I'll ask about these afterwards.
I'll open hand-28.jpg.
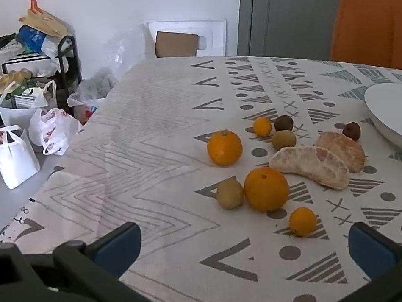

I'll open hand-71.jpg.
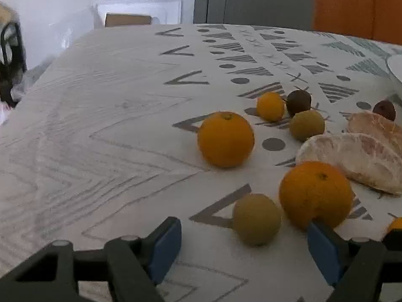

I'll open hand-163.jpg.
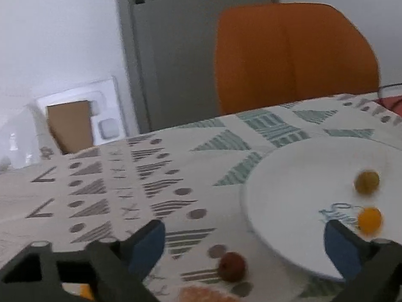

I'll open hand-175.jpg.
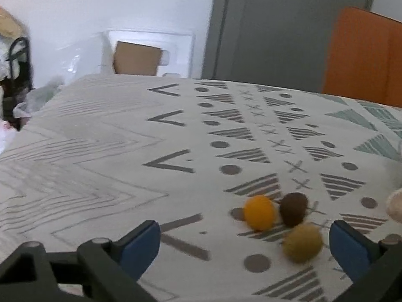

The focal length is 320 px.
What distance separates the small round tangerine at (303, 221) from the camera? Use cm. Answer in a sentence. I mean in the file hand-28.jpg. It's roughly 26.6cm from the lens.
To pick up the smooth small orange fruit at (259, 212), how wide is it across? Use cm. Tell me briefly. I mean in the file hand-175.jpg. 2.6cm wide.
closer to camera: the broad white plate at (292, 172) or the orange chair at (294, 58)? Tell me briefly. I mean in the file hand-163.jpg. The broad white plate, it seems.
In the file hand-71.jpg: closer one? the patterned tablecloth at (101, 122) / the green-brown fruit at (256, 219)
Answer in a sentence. The green-brown fruit is nearer the lens.
